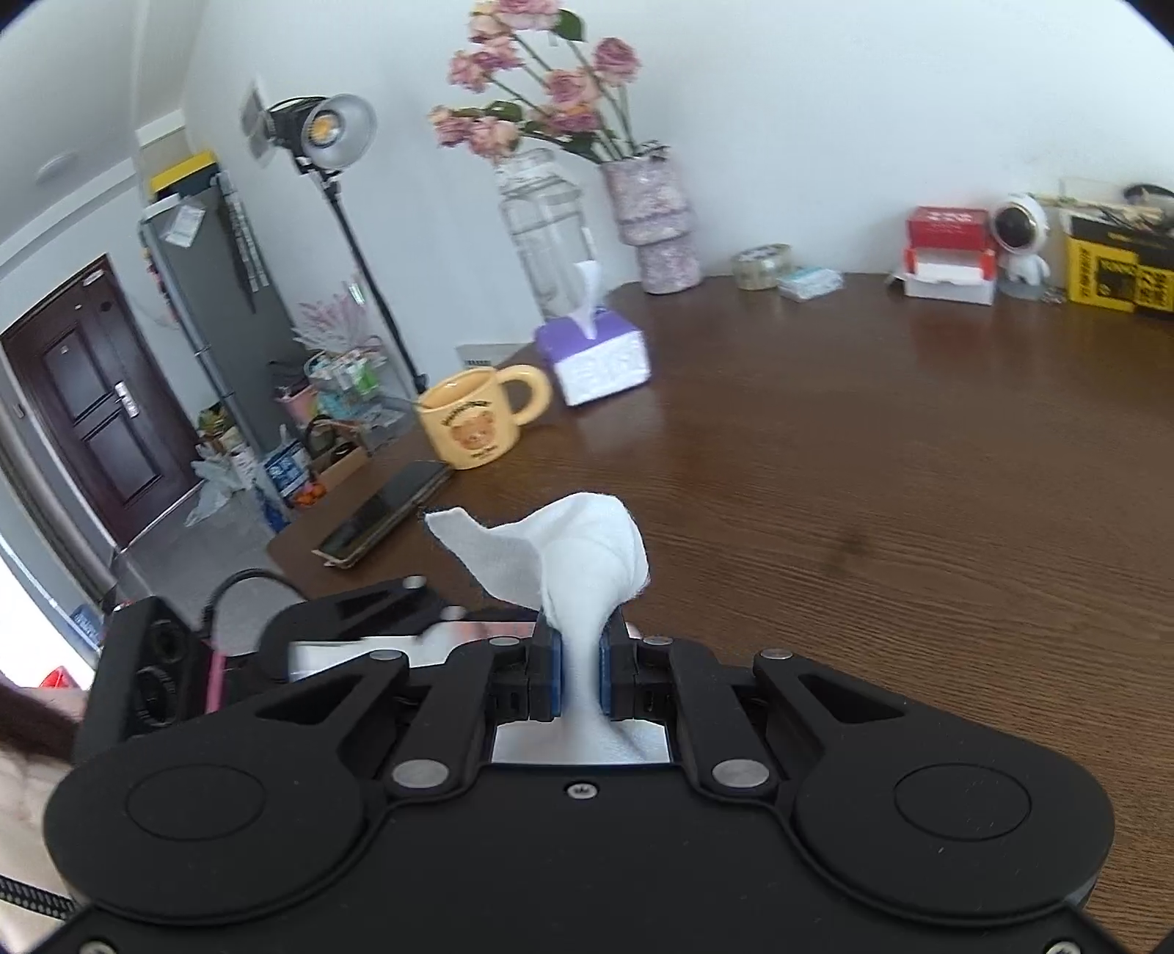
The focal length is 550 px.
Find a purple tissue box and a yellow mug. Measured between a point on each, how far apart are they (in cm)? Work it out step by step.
Purple tissue box: pixel (609, 362), depth ~ 57.6 cm
Yellow mug: pixel (470, 422), depth ~ 54.7 cm
Gap across the image ~ 15.8 cm
Depth gap = 57.6 - 54.7 = 2.9 cm
Straight-line distance = sqrt(gap across the image**2 + depth gap**2) = sqrt(15.8**2 + 2.9**2) = 16.1 cm
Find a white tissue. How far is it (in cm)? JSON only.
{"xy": [593, 276], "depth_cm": 55.3}
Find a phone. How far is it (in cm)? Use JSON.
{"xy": [422, 478], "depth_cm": 57.0}
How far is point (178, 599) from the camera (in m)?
2.342
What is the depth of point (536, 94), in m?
0.808
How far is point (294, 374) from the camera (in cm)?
247.0
